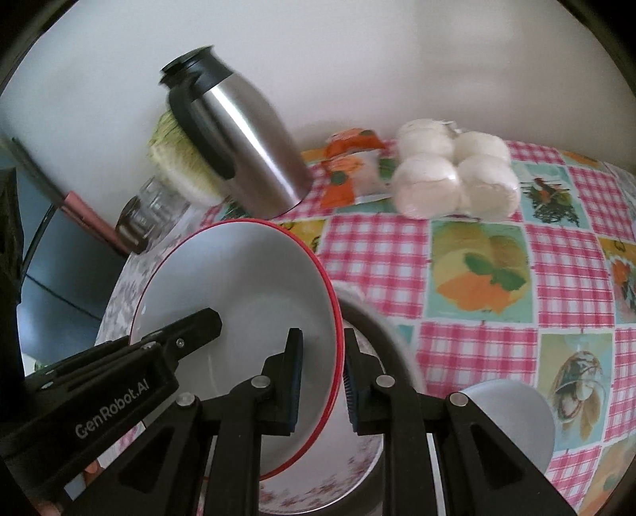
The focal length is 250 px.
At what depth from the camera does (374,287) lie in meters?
0.25

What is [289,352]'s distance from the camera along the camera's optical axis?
9.7cm

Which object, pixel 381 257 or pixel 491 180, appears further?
pixel 381 257

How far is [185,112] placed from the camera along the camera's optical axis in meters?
0.18

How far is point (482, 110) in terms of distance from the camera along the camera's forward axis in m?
0.27

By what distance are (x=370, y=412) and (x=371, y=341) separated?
0.362ft

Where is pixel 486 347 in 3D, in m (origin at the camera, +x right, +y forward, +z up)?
(0.153, 0.173, -0.067)

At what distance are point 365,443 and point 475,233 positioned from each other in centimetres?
23.3

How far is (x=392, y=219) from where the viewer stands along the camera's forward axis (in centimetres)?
27.7

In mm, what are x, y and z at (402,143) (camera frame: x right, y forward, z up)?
(103, 249, 155)

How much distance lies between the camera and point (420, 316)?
0.21m

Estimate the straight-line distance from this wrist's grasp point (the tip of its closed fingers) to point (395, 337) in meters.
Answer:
0.07

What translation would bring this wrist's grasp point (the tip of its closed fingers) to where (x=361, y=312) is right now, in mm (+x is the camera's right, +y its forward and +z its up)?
(34, 54, 6)

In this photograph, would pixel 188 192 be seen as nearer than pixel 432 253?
No

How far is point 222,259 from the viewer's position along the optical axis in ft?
0.44

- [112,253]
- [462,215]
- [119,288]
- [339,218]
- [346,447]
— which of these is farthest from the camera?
[112,253]

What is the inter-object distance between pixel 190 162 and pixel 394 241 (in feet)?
1.12

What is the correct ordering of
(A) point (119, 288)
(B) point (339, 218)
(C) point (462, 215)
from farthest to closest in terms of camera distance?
(A) point (119, 288)
(B) point (339, 218)
(C) point (462, 215)

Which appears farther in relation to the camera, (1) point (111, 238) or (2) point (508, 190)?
(1) point (111, 238)

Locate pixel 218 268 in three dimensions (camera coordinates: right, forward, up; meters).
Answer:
(-0.058, 0.135, 0.002)

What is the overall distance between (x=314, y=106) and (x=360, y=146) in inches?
5.74

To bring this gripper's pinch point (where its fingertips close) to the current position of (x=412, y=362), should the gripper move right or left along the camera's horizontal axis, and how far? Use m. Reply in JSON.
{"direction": "right", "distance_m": 0.063}

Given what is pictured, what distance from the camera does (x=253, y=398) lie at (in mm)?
69

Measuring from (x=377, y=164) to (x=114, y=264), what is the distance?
159.1 cm

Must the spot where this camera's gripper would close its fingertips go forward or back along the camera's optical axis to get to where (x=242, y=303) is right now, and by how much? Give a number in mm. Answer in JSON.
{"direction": "forward", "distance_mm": 22}

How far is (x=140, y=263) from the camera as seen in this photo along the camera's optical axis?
0.51 meters

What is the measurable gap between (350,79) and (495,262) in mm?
350
